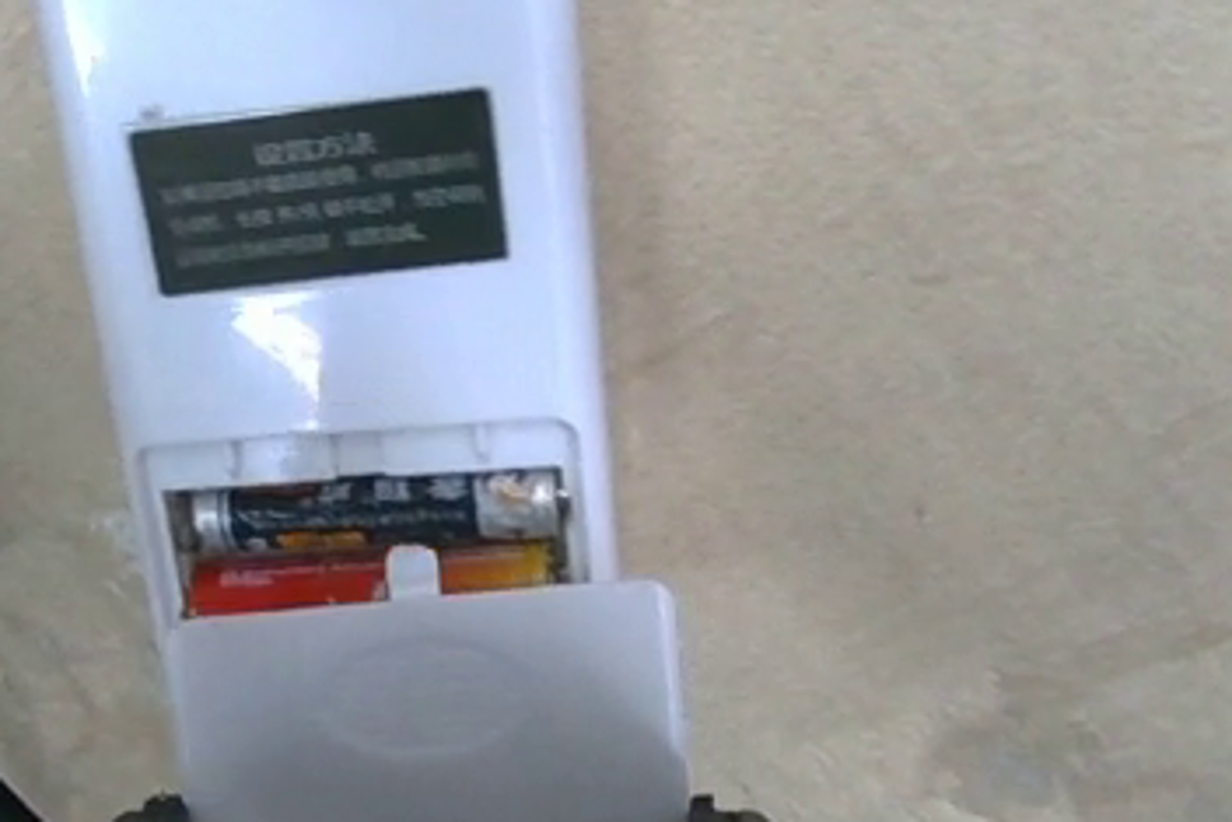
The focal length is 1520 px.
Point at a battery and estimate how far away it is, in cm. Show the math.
Position in the image: (292, 526)
Endpoints: (187, 525), (561, 503)
Span in the image = √((561 - 187)² + (525 - 503)²) = 375 px
Physical span ≈ 4.2 cm
Depth = focal length × physical span / span in the image = 1520 × 4.2 / 375 = 17.0 cm
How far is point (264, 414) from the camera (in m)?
0.164
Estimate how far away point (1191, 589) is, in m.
0.178
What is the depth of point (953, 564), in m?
0.180
